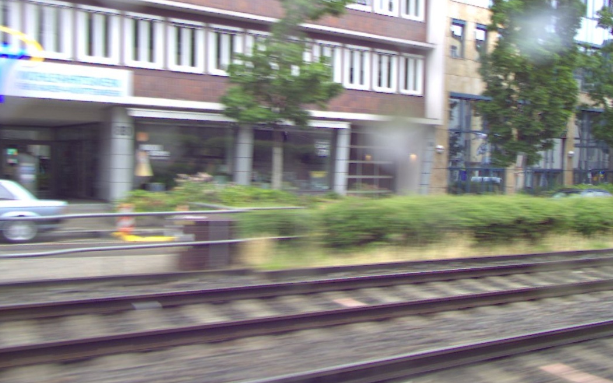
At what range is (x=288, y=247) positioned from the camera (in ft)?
30.6

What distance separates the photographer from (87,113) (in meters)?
20.2

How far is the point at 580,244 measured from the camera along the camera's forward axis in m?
12.5

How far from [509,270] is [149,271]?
5942 mm

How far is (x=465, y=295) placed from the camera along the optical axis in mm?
7237

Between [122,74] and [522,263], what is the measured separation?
13.4m

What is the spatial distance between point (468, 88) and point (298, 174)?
977 cm

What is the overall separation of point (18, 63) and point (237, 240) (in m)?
11.2

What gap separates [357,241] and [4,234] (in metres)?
7.89

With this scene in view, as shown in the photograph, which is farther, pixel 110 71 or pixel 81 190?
pixel 81 190

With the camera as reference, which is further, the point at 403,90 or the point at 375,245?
the point at 403,90

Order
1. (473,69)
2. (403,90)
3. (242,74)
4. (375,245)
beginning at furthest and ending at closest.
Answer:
(473,69)
(403,90)
(242,74)
(375,245)

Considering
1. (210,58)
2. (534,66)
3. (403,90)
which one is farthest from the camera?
(403,90)

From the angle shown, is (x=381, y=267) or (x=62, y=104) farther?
(x=62, y=104)

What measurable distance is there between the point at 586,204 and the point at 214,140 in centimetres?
1768

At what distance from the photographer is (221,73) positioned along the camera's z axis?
21.0 metres

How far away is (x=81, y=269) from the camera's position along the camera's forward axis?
25.8ft

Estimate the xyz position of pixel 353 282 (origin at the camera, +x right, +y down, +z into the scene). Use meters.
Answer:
(0.66, 1.24, 8.16)

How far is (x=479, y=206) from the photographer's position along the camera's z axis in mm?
11741

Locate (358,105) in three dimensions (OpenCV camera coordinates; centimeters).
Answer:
(222, -349, 2441)

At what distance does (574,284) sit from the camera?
27.8 feet

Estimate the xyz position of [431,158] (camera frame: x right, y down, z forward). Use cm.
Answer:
(581, -146, 2690)

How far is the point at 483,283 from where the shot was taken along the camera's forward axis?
860 centimetres
